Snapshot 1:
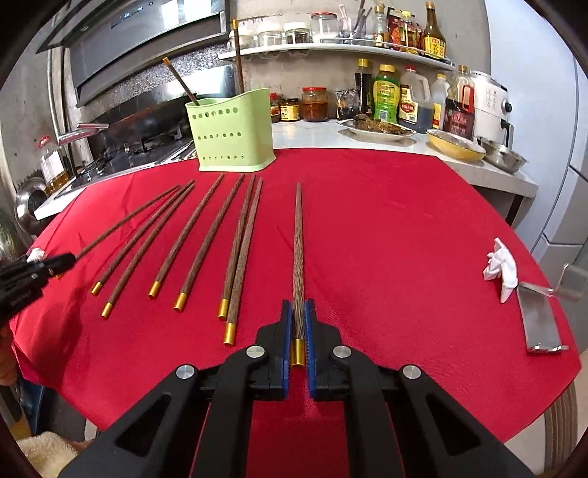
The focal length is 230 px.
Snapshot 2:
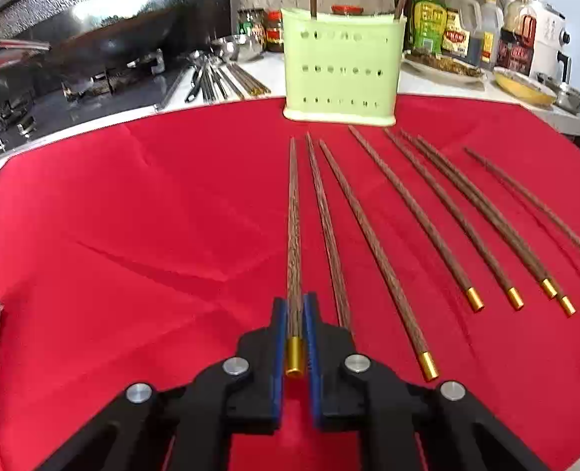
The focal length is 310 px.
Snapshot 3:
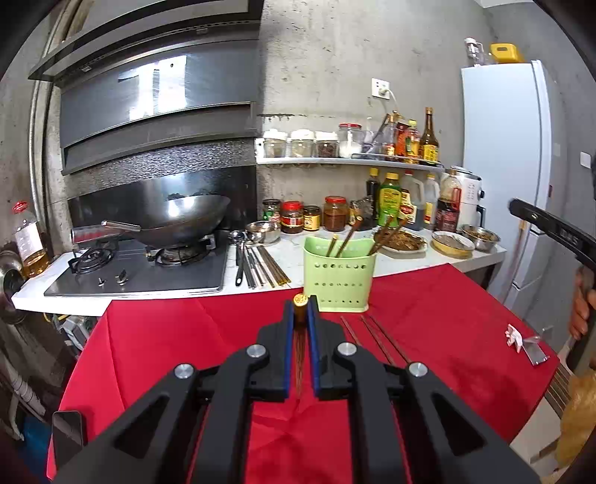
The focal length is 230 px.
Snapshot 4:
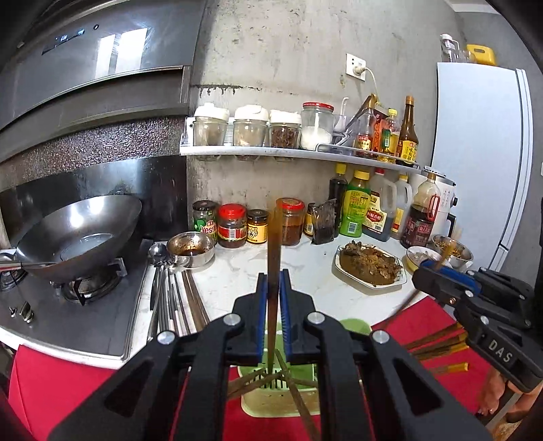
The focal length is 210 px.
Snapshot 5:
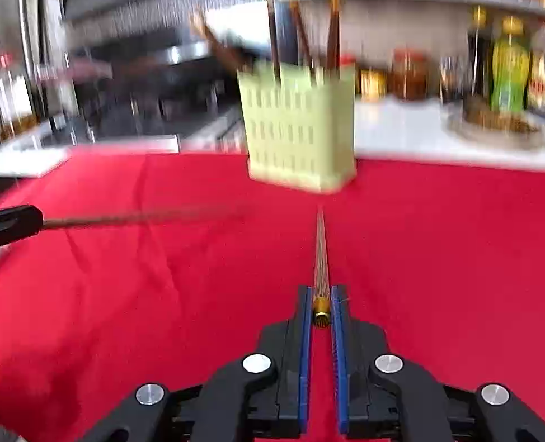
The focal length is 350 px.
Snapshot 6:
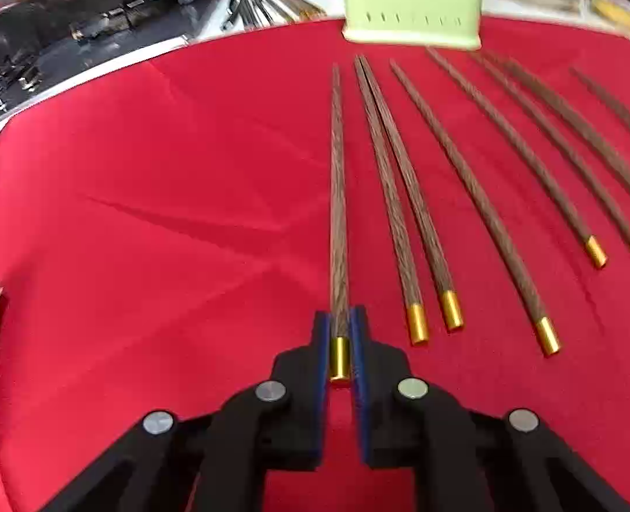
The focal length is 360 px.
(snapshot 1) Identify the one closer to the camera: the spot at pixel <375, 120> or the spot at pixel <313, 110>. The spot at pixel <375, 120>
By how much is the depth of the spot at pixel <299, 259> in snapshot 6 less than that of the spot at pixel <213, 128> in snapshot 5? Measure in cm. 52.2cm
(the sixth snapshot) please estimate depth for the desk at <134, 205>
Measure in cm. Approximately 19.9cm
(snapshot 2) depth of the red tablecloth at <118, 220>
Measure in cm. Approximately 23.3cm
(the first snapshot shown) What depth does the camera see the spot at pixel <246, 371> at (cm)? Approximately 6.7cm
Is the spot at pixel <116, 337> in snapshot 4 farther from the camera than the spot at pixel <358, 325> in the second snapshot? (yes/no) Yes
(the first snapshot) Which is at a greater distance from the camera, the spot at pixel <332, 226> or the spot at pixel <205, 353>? The spot at pixel <332, 226>
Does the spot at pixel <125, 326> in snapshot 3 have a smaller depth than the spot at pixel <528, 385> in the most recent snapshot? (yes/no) No
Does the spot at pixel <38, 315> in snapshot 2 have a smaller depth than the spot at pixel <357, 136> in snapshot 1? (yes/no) Yes
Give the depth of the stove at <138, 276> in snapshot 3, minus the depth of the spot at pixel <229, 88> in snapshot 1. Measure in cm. -12.4cm
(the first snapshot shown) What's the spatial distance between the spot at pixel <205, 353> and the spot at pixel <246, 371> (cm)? Approximately 8.7cm
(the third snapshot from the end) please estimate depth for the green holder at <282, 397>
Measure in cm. Approximately 15.2cm
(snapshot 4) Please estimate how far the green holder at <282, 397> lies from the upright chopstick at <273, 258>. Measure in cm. Approximately 15.4cm
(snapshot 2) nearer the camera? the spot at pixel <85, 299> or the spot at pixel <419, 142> The spot at pixel <85, 299>
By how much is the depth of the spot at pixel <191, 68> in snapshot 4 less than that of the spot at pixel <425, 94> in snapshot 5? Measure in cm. 36.9cm
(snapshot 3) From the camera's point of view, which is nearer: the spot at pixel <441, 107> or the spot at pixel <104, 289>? The spot at pixel <104, 289>
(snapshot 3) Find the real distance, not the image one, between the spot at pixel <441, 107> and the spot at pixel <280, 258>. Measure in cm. Approximately 109.5cm
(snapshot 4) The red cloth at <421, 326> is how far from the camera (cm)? Approximately 33.6cm
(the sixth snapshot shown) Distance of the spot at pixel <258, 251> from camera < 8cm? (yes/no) No
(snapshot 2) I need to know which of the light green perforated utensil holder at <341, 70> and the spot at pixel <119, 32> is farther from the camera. The spot at pixel <119, 32>
